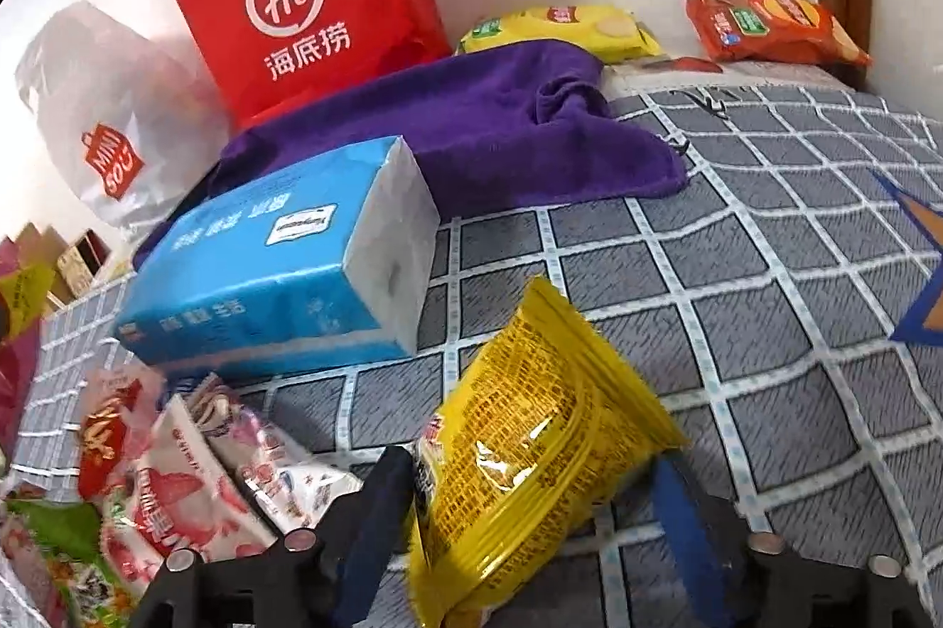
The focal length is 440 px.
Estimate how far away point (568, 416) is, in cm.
9.1
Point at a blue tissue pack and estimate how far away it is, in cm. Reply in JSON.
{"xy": [300, 271], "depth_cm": 12.0}
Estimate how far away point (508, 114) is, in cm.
27.0
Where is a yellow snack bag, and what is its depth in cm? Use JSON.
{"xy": [545, 424], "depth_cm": 9.1}
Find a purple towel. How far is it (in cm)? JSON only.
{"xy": [541, 155], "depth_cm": 18.5}
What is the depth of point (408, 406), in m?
0.147
